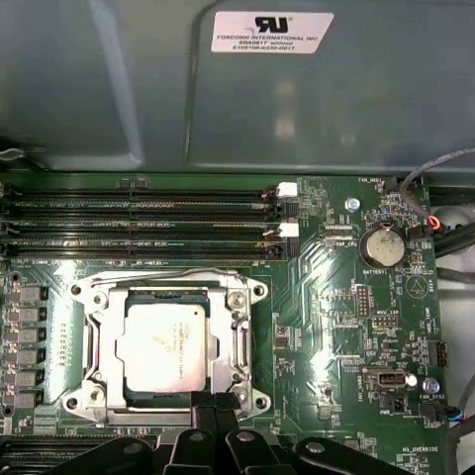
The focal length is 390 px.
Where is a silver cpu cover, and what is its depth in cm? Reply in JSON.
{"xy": [167, 346], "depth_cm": 19.1}
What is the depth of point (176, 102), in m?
0.141
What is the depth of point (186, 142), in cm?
17.6
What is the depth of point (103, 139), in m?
0.183
